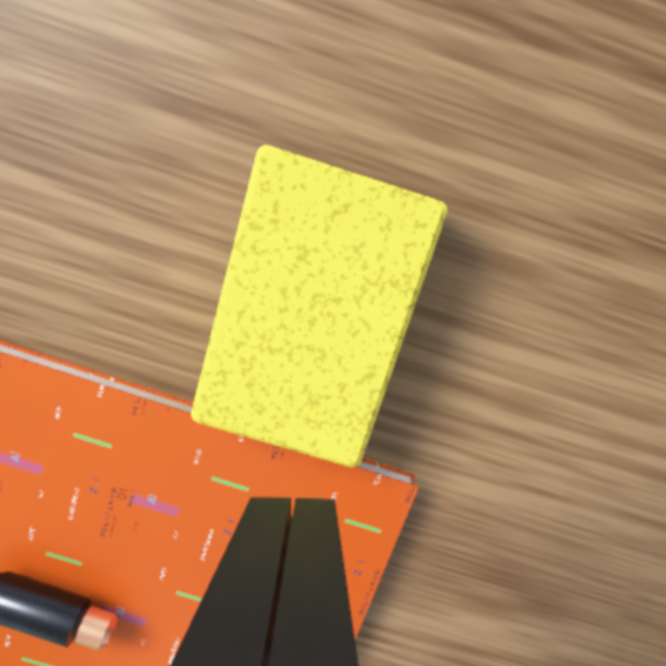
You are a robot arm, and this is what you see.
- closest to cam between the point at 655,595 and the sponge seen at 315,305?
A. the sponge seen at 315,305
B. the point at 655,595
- A
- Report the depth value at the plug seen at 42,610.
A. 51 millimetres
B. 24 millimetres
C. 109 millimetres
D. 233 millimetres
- D
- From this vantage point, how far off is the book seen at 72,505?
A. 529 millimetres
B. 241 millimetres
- B
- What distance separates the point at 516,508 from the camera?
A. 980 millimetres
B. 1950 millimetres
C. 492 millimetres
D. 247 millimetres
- D
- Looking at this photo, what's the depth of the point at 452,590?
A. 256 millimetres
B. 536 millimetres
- A
